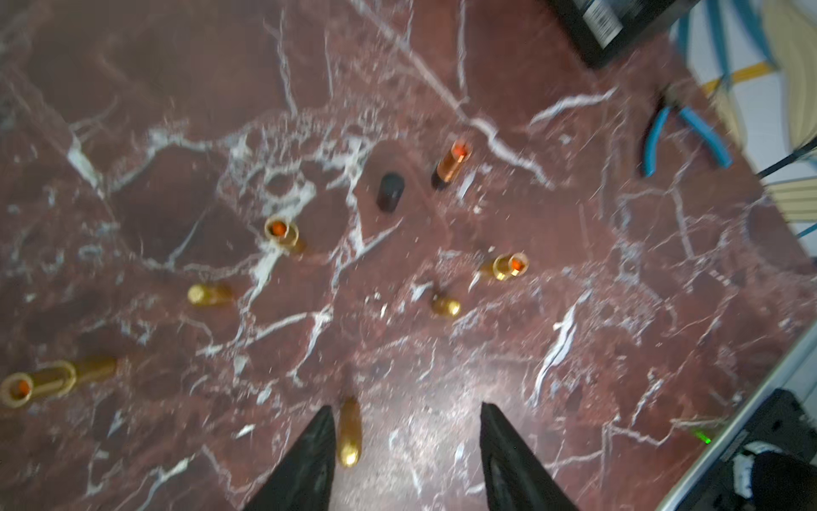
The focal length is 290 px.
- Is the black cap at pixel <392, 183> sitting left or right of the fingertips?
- My answer: left.
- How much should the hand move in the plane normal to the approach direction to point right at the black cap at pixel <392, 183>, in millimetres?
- Move 12 millimetres left and 31 millimetres up.
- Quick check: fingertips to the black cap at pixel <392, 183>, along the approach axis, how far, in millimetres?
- About 171 millimetres.
